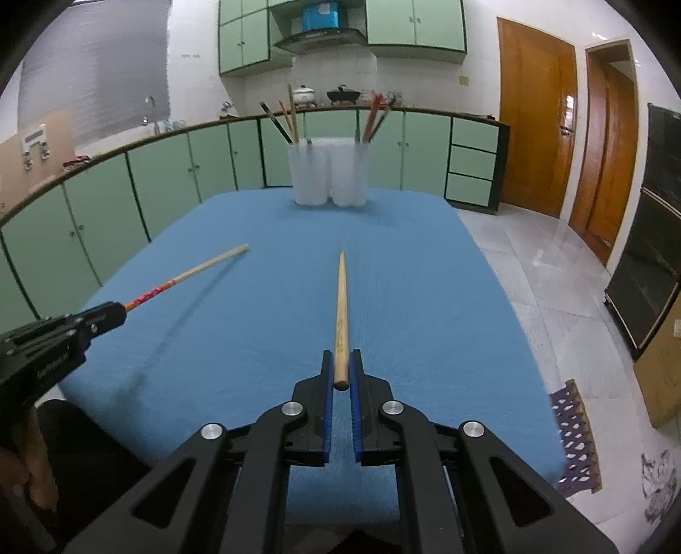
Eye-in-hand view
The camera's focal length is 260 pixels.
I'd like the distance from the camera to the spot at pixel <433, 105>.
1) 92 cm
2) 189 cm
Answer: 2
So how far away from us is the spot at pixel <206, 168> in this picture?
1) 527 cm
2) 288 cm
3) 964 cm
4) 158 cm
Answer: 4
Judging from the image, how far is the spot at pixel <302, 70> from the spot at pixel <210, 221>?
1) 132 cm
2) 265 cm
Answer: 2
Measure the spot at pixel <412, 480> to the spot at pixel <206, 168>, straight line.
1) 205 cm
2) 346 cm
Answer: 1
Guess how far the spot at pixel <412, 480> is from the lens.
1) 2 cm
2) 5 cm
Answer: 2
